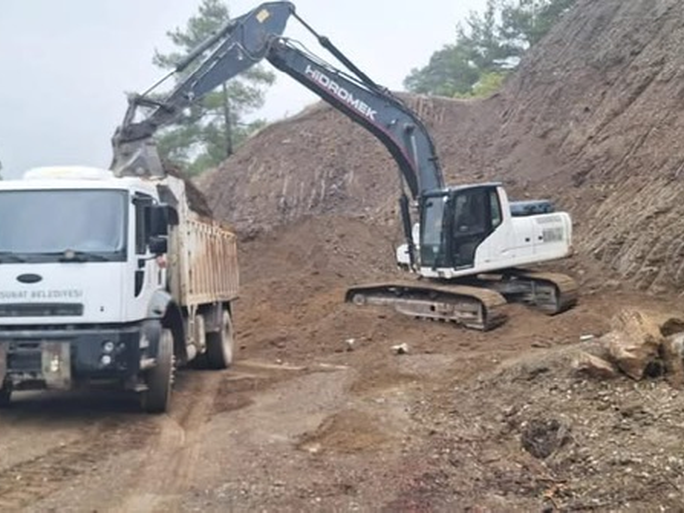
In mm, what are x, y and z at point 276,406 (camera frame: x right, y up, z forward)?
(-759, -1730, 11120)

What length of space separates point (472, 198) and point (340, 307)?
3623 mm

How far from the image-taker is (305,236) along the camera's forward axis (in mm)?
27540

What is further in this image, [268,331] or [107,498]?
[268,331]

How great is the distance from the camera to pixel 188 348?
41.8ft

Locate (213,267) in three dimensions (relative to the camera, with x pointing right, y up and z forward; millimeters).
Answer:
(-1976, -165, 14807)

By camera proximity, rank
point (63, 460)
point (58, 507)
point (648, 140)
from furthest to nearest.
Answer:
point (648, 140), point (63, 460), point (58, 507)

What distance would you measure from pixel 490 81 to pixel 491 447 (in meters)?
38.7

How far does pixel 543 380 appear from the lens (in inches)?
388

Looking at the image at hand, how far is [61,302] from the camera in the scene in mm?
10011

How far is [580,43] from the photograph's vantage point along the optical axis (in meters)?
29.4

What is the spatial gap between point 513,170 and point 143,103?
47.0 ft

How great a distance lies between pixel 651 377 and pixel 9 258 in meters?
6.53

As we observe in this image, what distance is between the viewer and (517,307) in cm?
1760

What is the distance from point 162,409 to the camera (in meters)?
10.8

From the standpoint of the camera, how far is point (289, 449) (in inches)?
347

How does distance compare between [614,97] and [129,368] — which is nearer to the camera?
[129,368]

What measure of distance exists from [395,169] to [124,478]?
25.5 metres

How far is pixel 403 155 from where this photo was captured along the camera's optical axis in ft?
60.9

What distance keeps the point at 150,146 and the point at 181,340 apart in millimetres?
3821

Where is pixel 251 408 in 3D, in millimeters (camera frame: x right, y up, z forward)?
(-1049, -1760, 11196)

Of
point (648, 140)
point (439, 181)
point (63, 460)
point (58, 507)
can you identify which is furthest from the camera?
point (648, 140)
